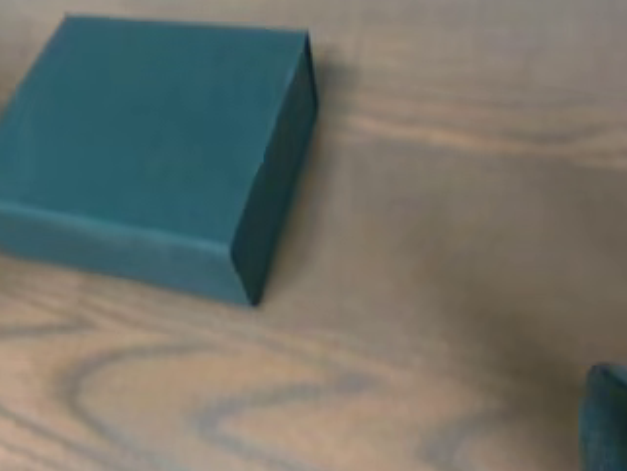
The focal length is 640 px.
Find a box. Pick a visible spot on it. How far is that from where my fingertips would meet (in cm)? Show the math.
Where the fingertips would meet: pixel (258, 415), depth ~ 9.5 cm
Box: pixel (129, 178), depth ~ 39.2 cm
Forward = object depth - fingertip depth = 39.2 - 9.5 = 29.7 cm
Right of the fingertips ~ -8.0 cm
Down from the fingertips ~ -3.7 cm
Distance = sqrt(forward**2 + right**2 + down**2) = sqrt(29.7**2 + (-8.0)**2 + (-3.7)**2) = 31.0 cm
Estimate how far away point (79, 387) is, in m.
0.415
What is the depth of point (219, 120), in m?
0.408
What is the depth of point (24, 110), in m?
0.446
